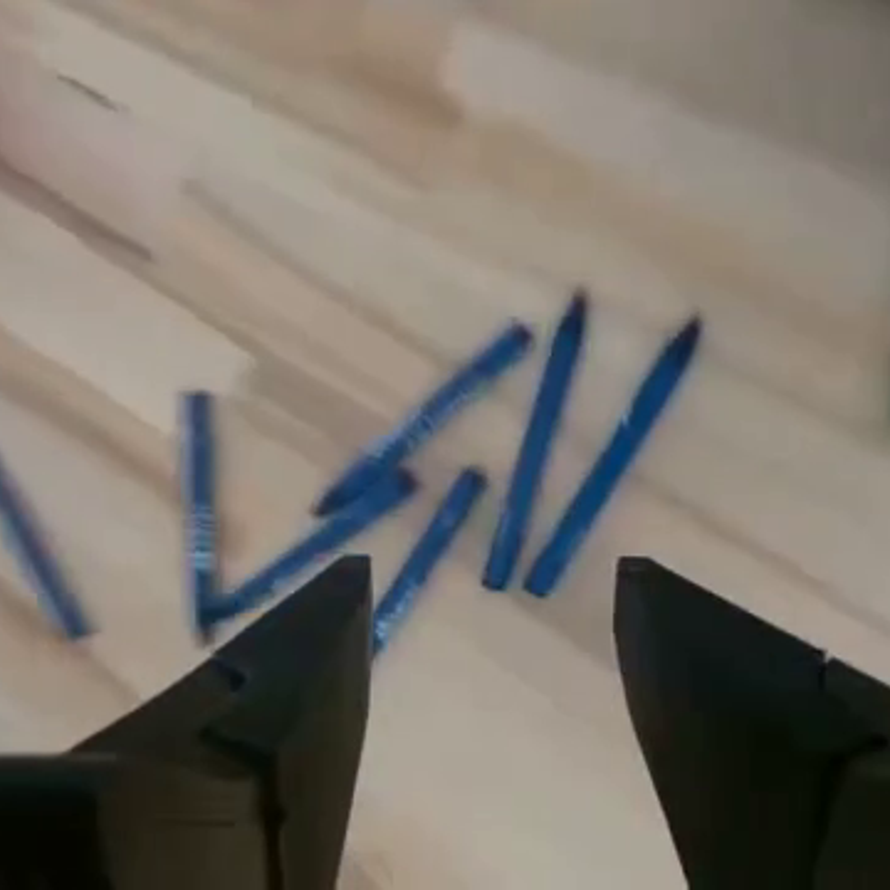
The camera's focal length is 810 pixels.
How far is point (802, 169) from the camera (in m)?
0.199
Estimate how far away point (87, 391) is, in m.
0.289
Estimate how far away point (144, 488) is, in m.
0.283
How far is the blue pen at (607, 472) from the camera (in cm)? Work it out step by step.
True size: about 8.8 cm
Edges: (534, 594), (698, 321)
Size in pixels = sqrt((698 - 534)^2 + (594 - 321)^2) = 318 px
Depth = focal length * true size / size in pixels = 810 * 8.8 / 318 = 22.4 cm
